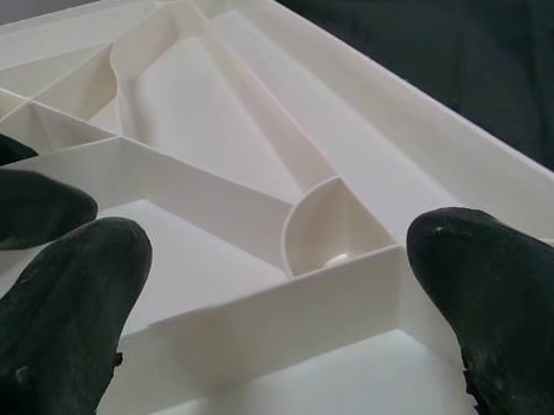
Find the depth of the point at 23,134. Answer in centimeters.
Approximately 22.0 centimeters.
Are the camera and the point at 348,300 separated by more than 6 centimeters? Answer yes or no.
Yes.
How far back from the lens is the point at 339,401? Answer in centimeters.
That's 11.9 centimeters.
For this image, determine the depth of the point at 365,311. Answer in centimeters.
Looks like 12.6 centimeters.
